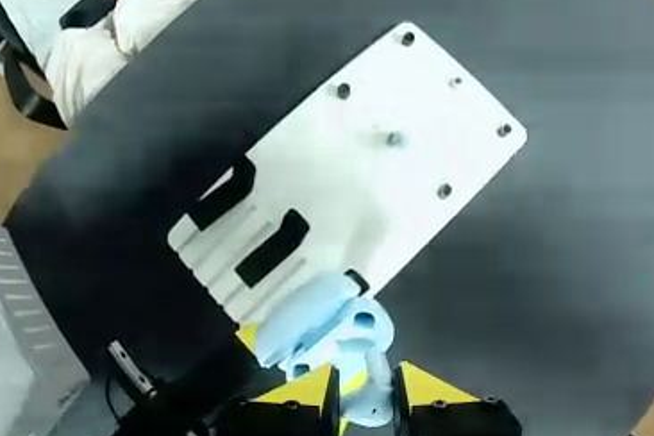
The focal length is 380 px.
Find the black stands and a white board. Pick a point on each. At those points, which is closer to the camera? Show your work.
Black stands: pixel (270, 247), depth ~ 27.6 cm
White board: pixel (385, 158), depth ~ 31.0 cm
Comparison: 27.6 < 31.0
Closer to the camera: black stands
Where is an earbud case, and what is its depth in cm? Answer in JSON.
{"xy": [315, 326], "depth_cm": 14.3}
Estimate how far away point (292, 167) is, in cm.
30.4
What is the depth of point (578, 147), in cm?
33.1
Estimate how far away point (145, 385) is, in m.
0.14
